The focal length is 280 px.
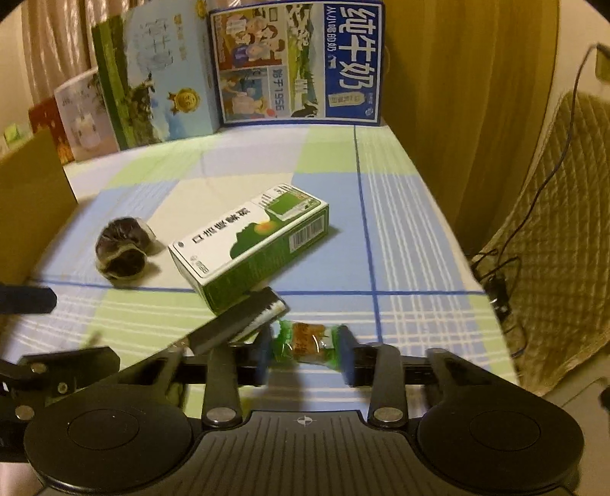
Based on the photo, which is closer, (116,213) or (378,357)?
(378,357)

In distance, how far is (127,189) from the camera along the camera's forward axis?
327 mm

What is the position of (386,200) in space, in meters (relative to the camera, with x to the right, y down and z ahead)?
(0.083, -0.064, 0.275)

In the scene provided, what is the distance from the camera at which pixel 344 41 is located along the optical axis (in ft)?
1.111

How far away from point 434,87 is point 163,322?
2.000 ft

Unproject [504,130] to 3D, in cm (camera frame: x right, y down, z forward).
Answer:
(48.1, -32.1, 50.5)

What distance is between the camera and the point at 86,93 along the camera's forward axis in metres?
0.340

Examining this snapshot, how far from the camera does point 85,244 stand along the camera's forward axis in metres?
0.250

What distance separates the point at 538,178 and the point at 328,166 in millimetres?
522

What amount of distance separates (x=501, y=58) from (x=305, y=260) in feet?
2.090

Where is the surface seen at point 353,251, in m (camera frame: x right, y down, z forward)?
(0.039, -0.010, 0.225)

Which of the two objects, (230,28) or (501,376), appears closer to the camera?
(501,376)

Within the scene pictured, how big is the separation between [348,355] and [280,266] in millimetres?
120

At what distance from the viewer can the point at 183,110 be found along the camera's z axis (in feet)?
1.316

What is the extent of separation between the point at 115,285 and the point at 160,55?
0.377m

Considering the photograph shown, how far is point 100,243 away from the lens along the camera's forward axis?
19.7cm

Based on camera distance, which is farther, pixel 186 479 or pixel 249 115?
pixel 249 115

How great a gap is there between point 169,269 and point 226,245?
68 mm

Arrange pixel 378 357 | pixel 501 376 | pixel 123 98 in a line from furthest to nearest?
1. pixel 123 98
2. pixel 501 376
3. pixel 378 357

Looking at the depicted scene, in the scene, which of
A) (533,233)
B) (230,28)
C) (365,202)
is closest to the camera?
(365,202)

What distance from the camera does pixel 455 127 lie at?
517 mm

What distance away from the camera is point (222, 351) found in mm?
93

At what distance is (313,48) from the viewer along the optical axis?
0.354 m
